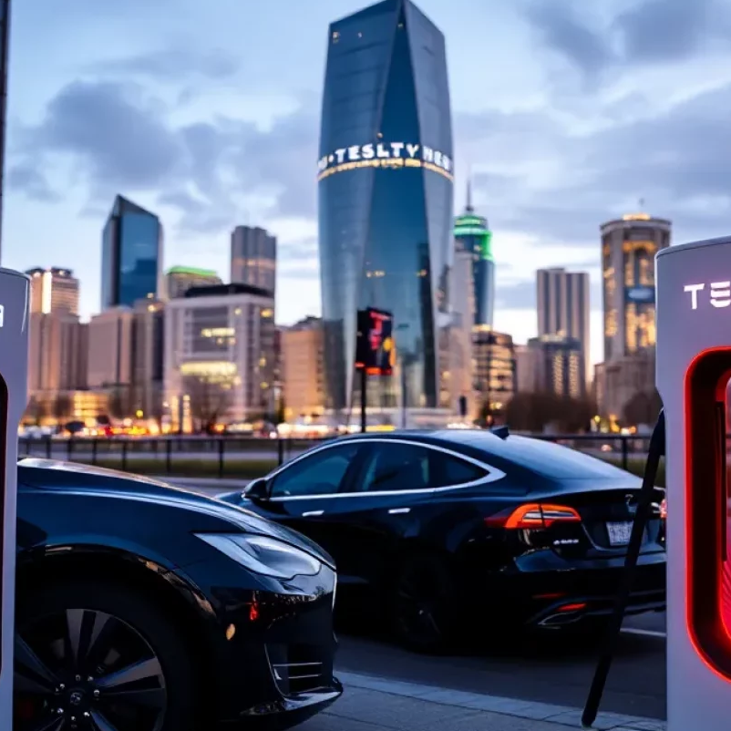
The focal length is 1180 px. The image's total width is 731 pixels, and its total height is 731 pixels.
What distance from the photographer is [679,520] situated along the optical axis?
175 inches

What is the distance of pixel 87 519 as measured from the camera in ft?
15.0

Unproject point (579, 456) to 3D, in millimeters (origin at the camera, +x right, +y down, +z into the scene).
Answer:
(1575, 669, 8657)

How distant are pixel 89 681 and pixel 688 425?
8.02 feet

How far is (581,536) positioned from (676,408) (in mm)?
3317

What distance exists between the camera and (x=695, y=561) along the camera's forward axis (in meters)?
4.52

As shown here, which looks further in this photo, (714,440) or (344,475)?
(344,475)

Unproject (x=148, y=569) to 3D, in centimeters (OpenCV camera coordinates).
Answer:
(-84, 78, 453)

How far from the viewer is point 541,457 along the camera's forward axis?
27.3 feet

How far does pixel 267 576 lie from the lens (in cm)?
478

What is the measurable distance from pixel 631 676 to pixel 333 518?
2.53 metres

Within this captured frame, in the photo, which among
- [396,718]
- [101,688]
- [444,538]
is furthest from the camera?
[444,538]

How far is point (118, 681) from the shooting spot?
437 cm

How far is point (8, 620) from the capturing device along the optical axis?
411 cm

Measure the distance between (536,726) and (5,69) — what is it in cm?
5402

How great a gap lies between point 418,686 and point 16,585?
9.68 ft

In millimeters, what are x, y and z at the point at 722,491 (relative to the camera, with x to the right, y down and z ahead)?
(1386, 490, 4553)

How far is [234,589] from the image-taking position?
4.62m

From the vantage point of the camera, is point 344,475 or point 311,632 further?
point 344,475

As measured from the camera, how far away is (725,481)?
4.55 meters

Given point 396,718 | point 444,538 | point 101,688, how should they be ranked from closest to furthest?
point 101,688 → point 396,718 → point 444,538

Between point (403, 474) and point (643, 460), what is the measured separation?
14684 mm

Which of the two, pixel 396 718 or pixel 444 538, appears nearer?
pixel 396 718
